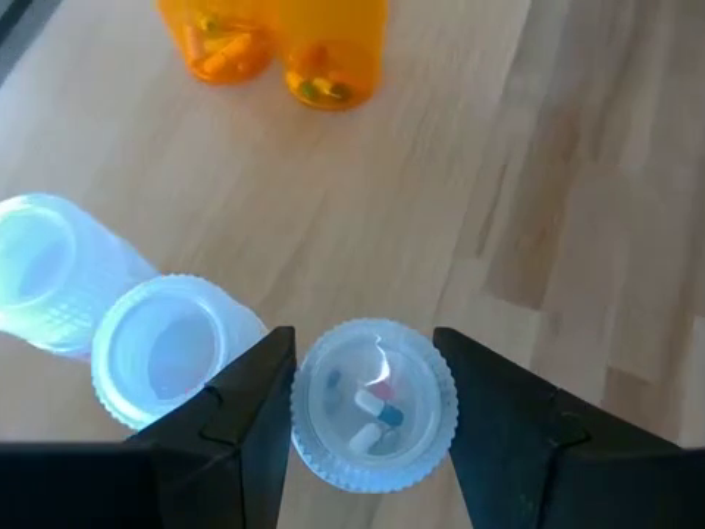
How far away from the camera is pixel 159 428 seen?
6.0cm

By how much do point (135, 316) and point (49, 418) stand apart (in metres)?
0.079

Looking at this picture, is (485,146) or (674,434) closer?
(485,146)

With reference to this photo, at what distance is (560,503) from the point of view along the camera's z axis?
0.198 feet

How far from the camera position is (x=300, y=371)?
0.091 metres

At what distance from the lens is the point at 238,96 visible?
18.7 cm

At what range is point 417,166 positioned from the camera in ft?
0.574

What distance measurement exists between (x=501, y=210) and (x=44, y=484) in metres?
0.324

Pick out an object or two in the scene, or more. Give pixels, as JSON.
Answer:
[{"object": "clear bottle", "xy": [373, 404]}]

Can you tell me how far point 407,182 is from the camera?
0.567ft

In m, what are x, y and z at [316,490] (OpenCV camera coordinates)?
(-0.011, 0.066, 0.138)

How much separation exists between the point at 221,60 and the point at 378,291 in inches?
4.27

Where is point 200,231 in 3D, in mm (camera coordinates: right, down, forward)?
(-54, -12, 167)

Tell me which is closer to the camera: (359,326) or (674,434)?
(359,326)

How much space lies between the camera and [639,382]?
28.9 cm

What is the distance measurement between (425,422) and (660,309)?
0.280 meters

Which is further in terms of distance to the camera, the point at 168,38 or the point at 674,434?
the point at 674,434

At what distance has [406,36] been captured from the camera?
0.643 ft
